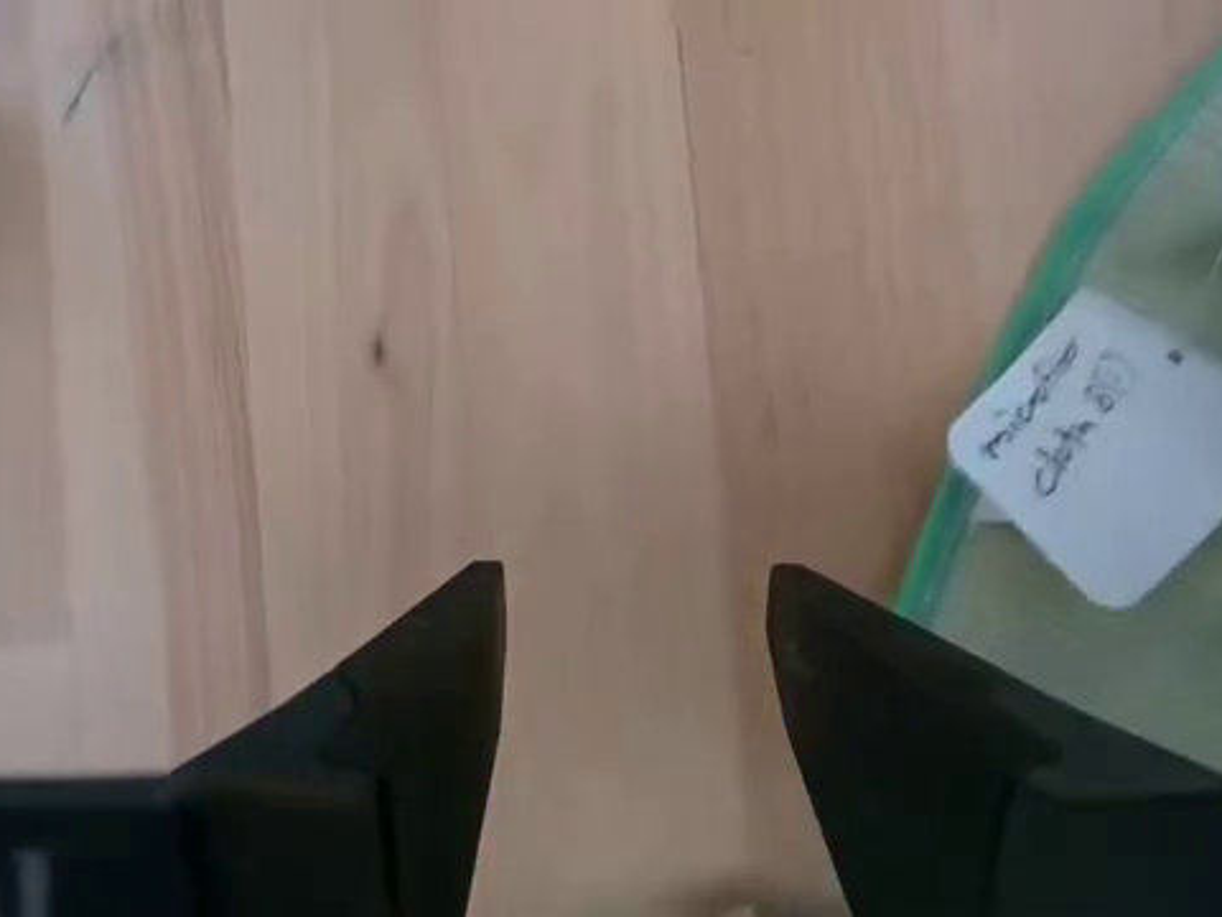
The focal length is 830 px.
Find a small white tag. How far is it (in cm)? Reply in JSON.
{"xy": [1113, 441], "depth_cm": 12.7}
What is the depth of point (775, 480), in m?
0.15
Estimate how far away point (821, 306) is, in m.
0.15
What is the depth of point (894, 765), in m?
0.07
